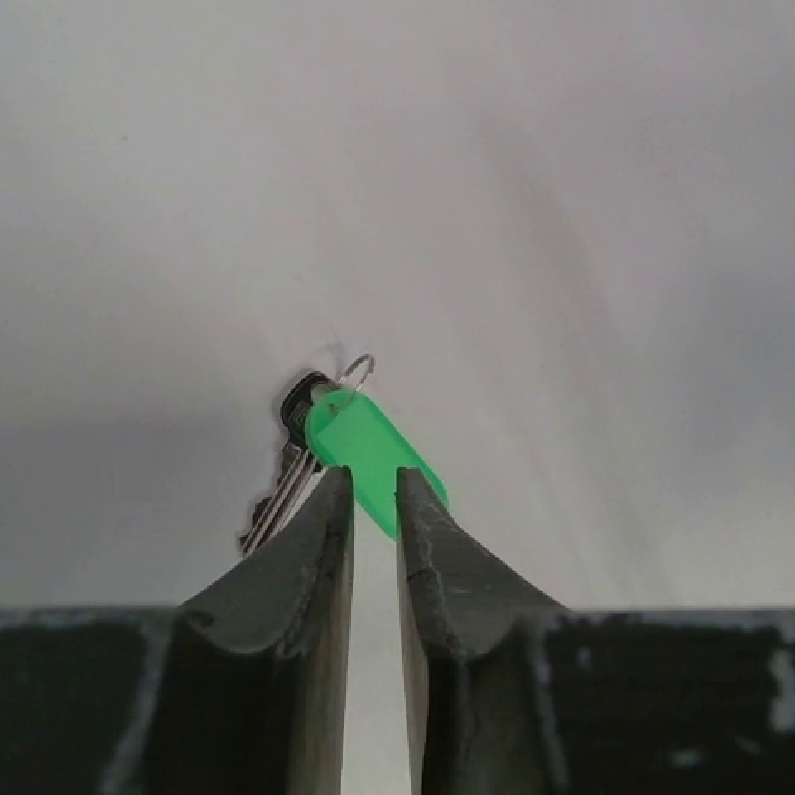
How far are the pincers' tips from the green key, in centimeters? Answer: roughly 4.2 cm
